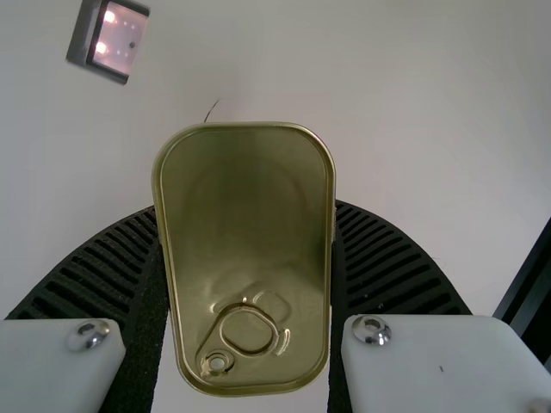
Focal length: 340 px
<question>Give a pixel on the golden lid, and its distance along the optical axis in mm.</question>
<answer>(250,198), 106 millimeters</answer>
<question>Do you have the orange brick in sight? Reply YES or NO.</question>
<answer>NO</answer>
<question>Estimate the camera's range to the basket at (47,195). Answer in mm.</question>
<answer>can't see any basket</answer>
